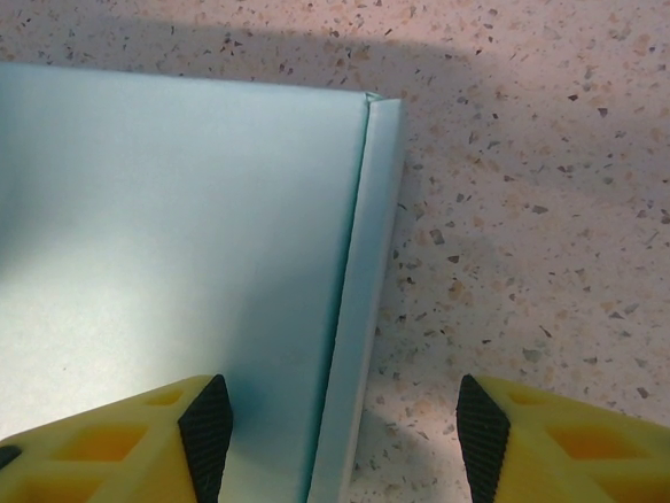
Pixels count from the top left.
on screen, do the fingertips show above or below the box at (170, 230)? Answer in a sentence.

In the image, the fingertips are below the box at (170, 230).

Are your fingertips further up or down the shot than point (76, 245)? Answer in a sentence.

The fingertips are further down in the shot.

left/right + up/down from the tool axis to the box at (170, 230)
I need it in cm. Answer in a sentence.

Go 3.9 cm left and 2.8 cm up.

